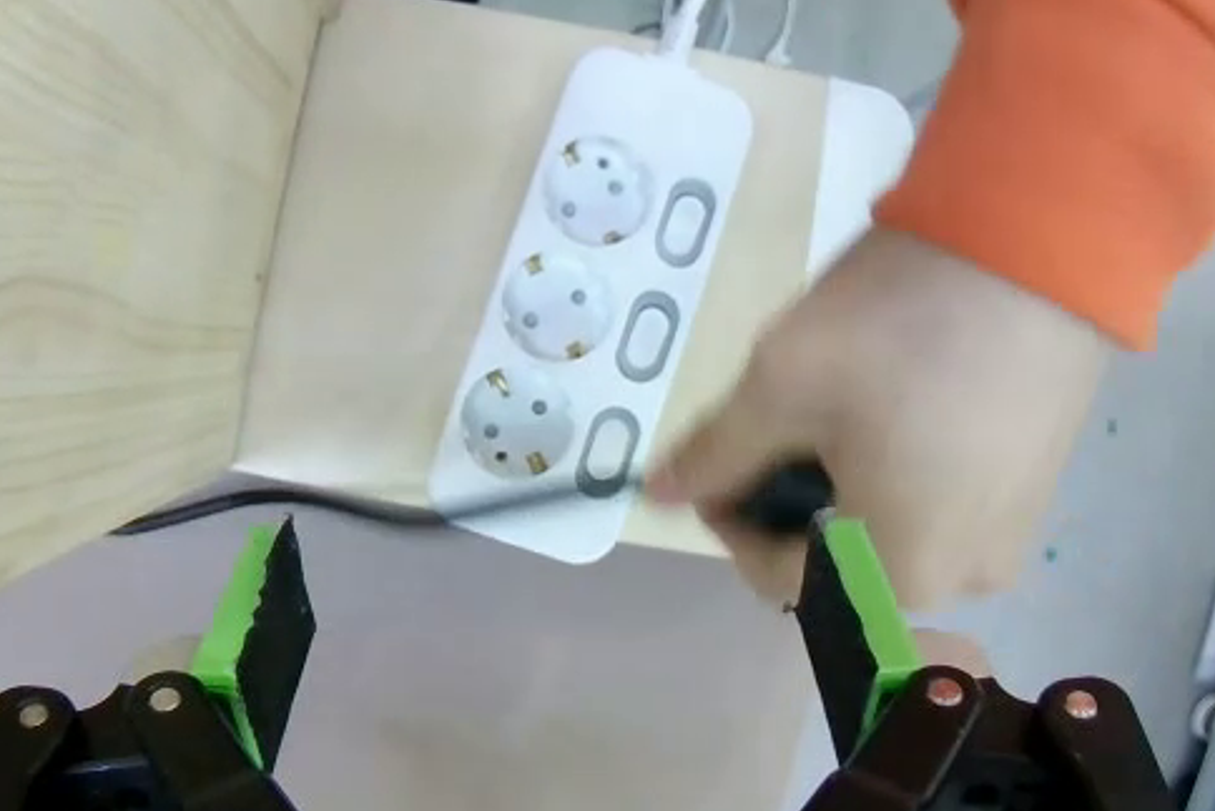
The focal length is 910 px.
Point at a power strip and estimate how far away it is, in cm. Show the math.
Pixel: (588, 300)
Endpoints: (511, 544), (678, 62)
Size in the image = √((678 - 511)² + (544 - 62)²) = 510 px
Actual size ≈ 17.8 cm
Depth = focal length · actual size / size in the image = 910 · 17.8 / 510 = 31.8 cm
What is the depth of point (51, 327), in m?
0.17
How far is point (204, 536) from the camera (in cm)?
38.6
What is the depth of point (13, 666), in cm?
37.6
